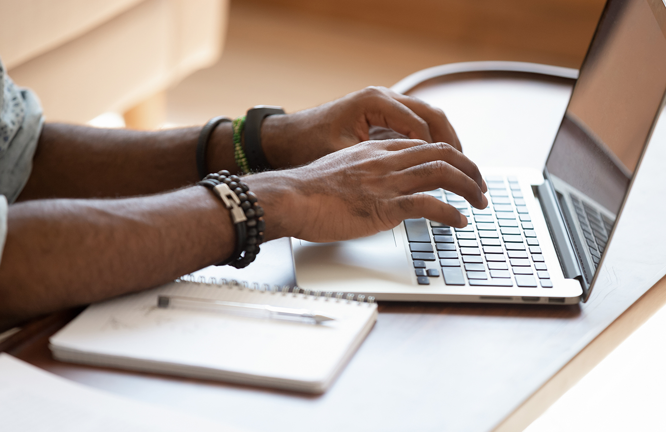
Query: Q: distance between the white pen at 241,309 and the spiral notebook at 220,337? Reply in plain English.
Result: Around 2.8 cm, point to point.
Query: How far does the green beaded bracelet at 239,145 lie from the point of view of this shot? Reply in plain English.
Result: I'd estimate 81.6 cm.
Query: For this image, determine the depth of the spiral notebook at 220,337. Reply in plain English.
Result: About 58.3 cm from the camera.
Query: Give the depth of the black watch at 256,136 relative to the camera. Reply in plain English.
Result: 81.9 cm.
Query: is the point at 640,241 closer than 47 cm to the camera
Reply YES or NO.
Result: NO
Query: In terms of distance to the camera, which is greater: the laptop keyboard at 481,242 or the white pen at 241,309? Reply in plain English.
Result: I think the laptop keyboard.
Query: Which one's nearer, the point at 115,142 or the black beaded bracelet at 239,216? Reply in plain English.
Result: It looks like the black beaded bracelet at 239,216 is nearer.
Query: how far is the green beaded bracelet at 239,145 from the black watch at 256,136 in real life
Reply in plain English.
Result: ~1.7 cm
